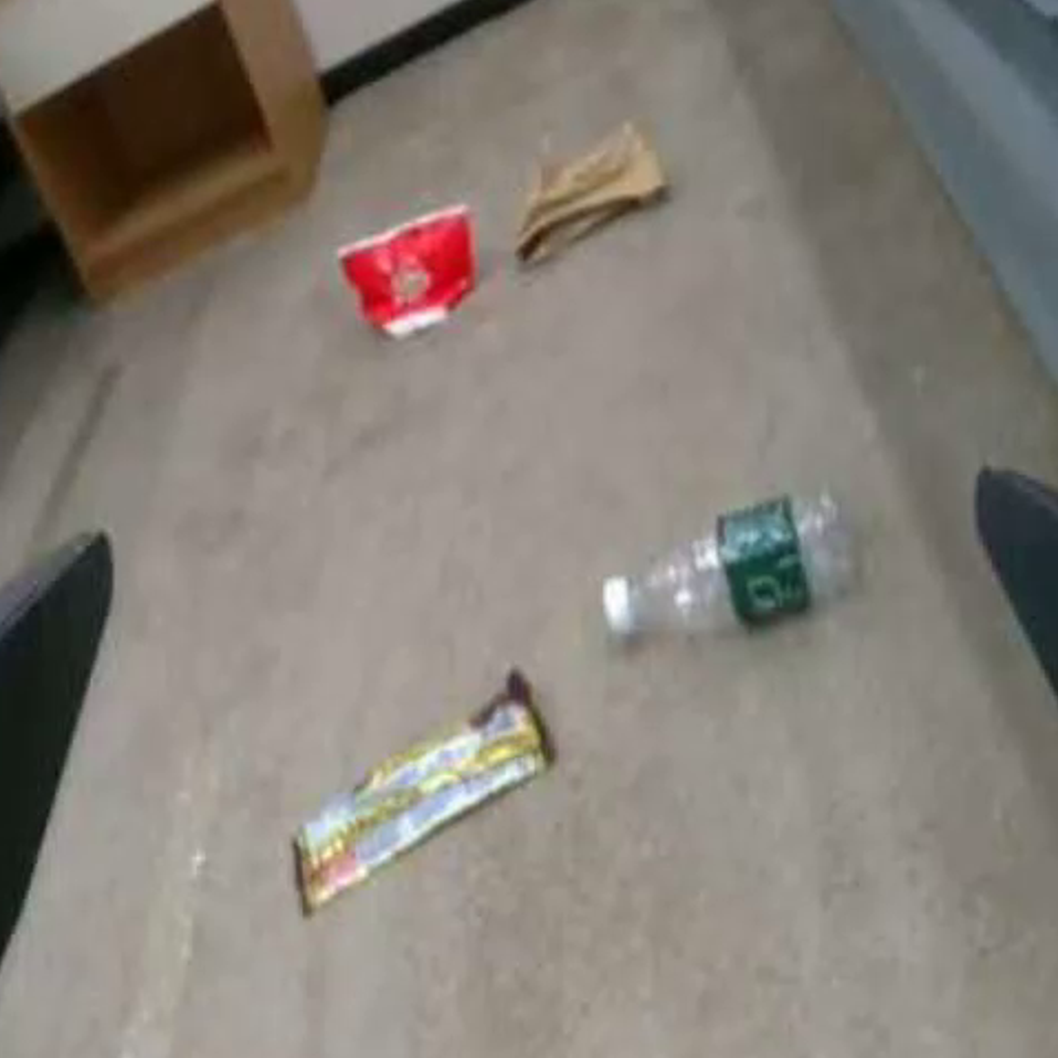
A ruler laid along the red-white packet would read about fifteen centimetres.
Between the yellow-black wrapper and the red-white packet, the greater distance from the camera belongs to the red-white packet.
